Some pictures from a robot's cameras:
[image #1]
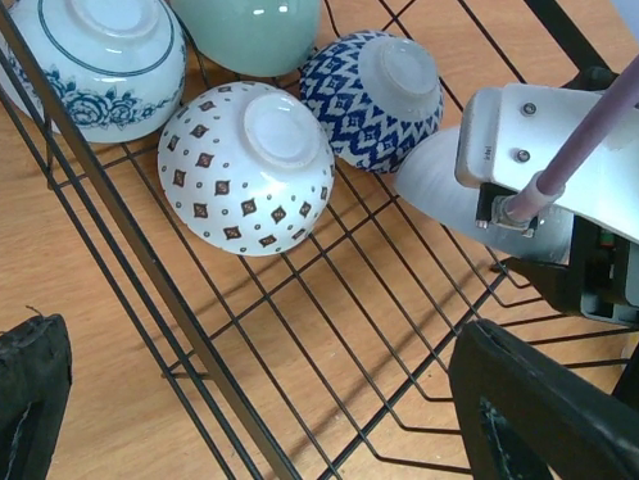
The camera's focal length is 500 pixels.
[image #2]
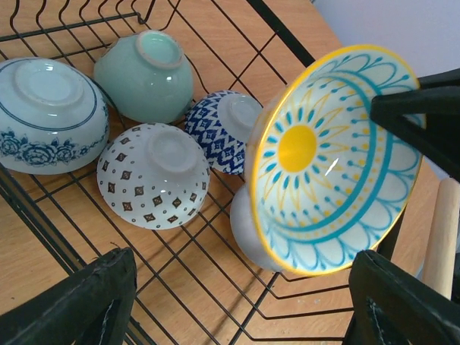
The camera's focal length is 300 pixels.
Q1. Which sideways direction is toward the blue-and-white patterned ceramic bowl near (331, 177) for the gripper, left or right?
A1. right

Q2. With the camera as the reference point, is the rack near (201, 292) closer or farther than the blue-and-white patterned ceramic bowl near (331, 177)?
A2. farther

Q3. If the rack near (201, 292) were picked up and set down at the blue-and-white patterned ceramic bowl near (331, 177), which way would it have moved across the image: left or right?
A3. right

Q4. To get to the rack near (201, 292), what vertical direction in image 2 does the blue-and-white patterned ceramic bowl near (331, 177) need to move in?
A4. down

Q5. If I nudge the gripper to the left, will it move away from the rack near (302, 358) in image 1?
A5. yes

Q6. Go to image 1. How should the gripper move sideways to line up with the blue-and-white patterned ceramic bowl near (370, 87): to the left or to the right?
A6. right

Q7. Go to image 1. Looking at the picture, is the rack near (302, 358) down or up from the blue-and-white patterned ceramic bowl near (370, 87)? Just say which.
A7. down

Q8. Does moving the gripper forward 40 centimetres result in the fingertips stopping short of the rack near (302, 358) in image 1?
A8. no

